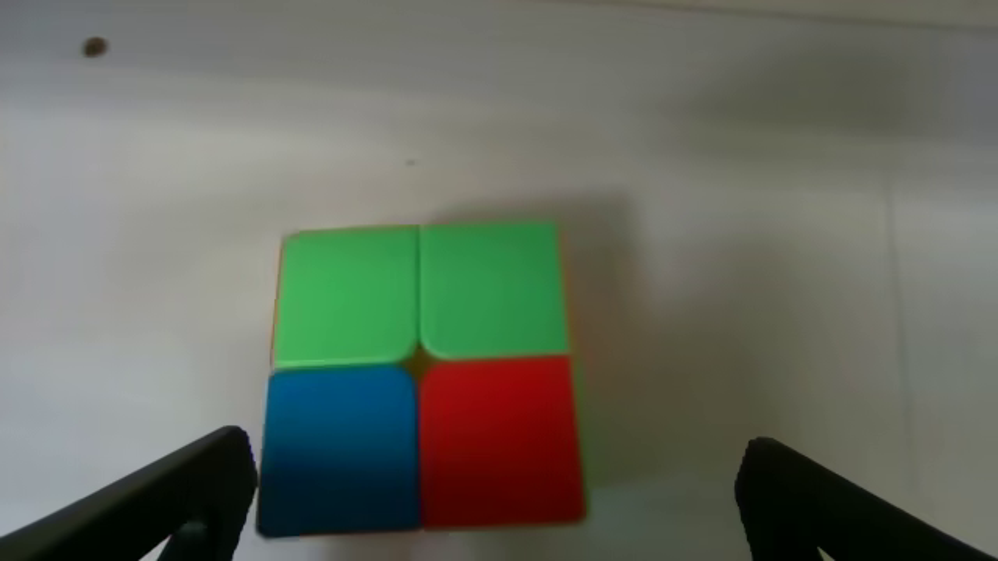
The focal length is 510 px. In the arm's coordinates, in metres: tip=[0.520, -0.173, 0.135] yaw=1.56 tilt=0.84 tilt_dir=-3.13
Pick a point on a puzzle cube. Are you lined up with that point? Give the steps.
Puzzle cube: at (423, 382)
Going straight down, the gripper lands at: (498, 443)
Offset right in the image ≈ -0.016 m
Offset up in the image ≈ 0.012 m
Image right, in the arm's axes = (cos(yaw), sin(yaw)) = (cos(1.56), sin(1.56)) = (0.011, 1.000)
Image up, in the arm's axes = (-sin(yaw), cos(yaw)) = (-1.000, 0.011)
Move = offset right · image right + offset up · image up = -0.016 · (0.011, 1.000) + 0.012 · (-1.000, 0.011) = (-0.012, -0.016) m
New position = tip + move = (0.520, -0.173) + (-0.012, -0.016) = (0.508, -0.189) m
Length of the move = √((-0.012)² + (-0.016)²) = 0.02000 m
Lined up (within 0.02 m)? 0.02000 ≥ 0.02, so no
